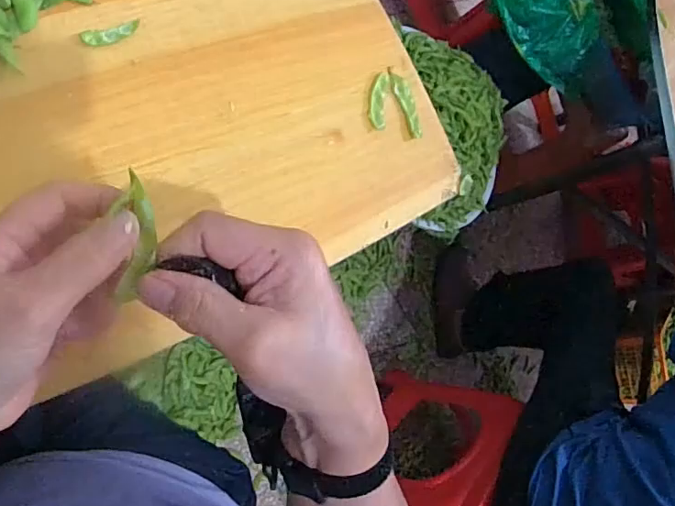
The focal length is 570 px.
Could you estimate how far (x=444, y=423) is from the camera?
1370 millimetres

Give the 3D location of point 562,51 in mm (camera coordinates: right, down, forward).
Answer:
(513, -393, 1094)

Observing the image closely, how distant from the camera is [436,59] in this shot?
1.12 m

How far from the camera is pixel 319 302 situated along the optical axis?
0.23m

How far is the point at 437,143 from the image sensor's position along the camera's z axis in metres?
0.46

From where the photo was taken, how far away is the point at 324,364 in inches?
8.92

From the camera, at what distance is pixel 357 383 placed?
0.24m

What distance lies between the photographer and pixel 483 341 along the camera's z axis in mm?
1541

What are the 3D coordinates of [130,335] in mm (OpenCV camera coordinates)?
(-115, 48, 302)

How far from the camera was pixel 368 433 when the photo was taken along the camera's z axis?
0.25 metres

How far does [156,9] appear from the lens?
1.096ft

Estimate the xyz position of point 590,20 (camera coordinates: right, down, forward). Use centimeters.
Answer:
(61.2, -47.3, 110.7)
